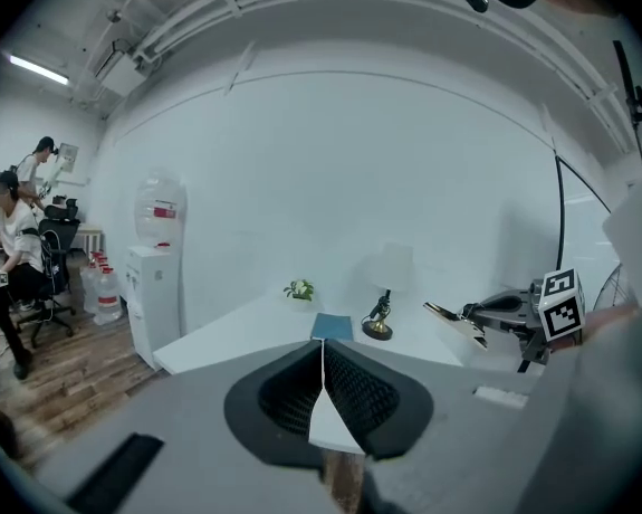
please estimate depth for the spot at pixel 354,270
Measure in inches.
31.2 in
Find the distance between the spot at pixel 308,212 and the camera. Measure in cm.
81.3 cm
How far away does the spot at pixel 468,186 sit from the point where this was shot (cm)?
65.4 cm
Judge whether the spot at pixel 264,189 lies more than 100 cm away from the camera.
no
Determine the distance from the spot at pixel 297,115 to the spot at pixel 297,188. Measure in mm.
456 mm
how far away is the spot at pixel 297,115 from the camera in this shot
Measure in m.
0.787 m
